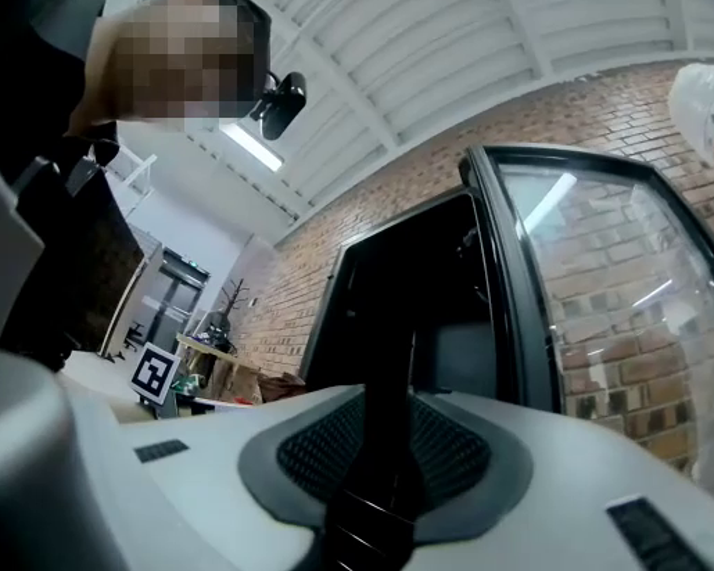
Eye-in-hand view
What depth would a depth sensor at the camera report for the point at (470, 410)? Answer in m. ~0.06 m
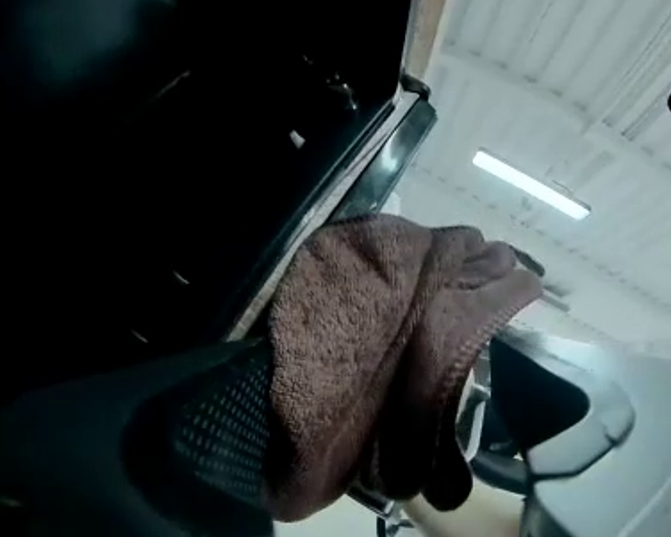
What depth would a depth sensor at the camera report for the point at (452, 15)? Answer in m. ~1.26 m
